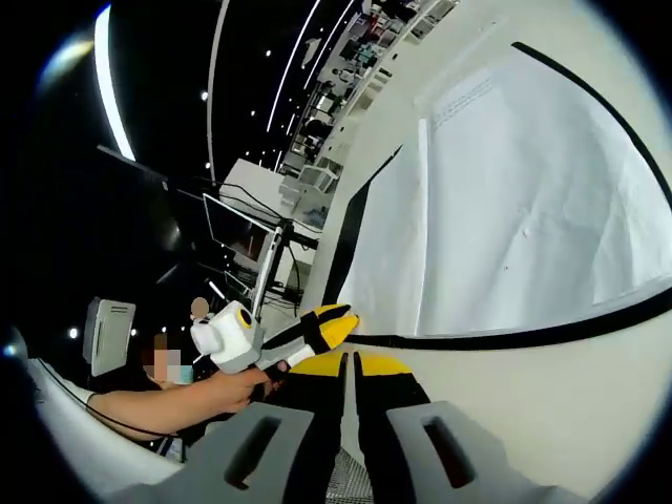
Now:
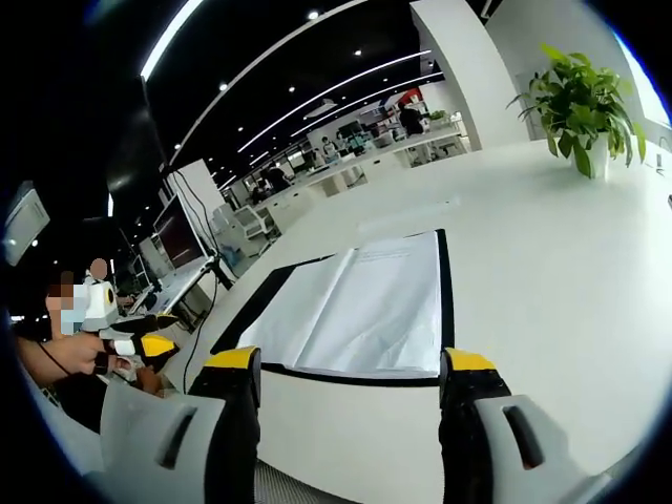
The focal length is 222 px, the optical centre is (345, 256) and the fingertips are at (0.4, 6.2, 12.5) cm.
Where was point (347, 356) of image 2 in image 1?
[512, 289]
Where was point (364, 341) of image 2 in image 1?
[534, 242]
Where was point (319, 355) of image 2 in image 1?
[457, 304]
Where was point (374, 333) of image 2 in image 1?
[544, 217]
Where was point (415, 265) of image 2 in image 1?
[521, 82]
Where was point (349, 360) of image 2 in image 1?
[521, 298]
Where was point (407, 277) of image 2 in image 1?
[527, 96]
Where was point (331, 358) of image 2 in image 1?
[482, 305]
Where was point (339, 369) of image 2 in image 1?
[508, 323]
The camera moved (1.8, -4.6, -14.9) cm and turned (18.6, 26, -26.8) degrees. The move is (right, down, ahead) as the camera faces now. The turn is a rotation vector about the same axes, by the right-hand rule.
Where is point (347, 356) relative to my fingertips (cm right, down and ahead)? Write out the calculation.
Match in image 1: (512, 289)
Lens distortion: large, but it has little effect on this depth
Corrected for the turn = (512, 289) rotated by (-18.6, -26, 26.8) degrees = (357, 403)
Shift in y = 403 - 356 = 47 px
Pixels from centre = 403 - 256 = 147 px
Depth = (focal length · move down - pixels from centre · move ahead) / shift = (222 · (-4.6) - 147 · (-14.9)) / 47 = (-1021.2 - (-2190.3)) / 47 = 1169.1 / 47 = 24.9 cm
Right of the camera ≈ 0.2 cm
Down from the camera ≈ 12.0 cm
Offset = (right, down, depth) - fingertips = (0.2, 12.0, 24.9) - (0.4, 6.2, 12.5) = (-0.2, 5.8, 12.4) cm
Is that point where the fingertips would close? no
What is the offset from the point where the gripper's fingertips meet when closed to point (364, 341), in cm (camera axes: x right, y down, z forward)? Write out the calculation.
Match in image 1: (534, 242)
Lens distortion: too large to triangulate
Depth ≈ 25.9 cm
Right of the camera ≈ 2.4 cm
Down from the camera ≈ 10.5 cm
Offset = (right, down, depth) - fingertips = (2.4, 10.5, 25.9) - (0.4, 6.2, 12.5) = (2.0, 4.3, 13.4) cm
Is that point where the fingertips would close? no
